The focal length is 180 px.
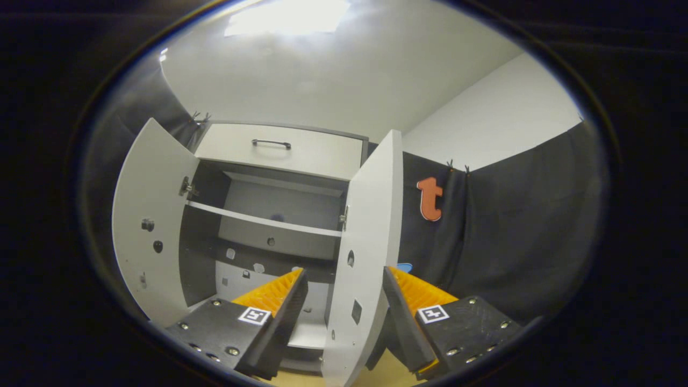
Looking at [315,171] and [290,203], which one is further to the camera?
[290,203]

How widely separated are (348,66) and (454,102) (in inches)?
55.48

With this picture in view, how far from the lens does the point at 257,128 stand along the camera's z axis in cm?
41.6

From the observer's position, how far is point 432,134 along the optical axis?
71.96 inches

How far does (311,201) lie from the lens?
66.3cm

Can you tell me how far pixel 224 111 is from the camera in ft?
6.188

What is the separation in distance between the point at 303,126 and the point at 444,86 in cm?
213.0

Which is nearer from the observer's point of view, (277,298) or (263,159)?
(277,298)

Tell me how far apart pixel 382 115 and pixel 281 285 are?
265.3 cm

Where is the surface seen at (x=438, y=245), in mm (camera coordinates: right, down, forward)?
(480, 287, 771)

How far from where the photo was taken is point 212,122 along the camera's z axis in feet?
1.275

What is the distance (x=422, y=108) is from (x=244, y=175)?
7.964 ft

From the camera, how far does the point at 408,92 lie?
172.9 cm

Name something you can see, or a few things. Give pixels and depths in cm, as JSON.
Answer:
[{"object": "drawer", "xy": [280, 153], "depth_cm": 40.5}]

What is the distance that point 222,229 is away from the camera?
581mm

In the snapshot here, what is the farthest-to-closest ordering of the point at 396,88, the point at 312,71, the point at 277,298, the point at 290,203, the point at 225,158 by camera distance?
1. the point at 396,88
2. the point at 312,71
3. the point at 290,203
4. the point at 225,158
5. the point at 277,298

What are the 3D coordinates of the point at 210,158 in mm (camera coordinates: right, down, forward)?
(-362, -117, 353)

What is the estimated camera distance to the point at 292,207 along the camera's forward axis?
640 mm
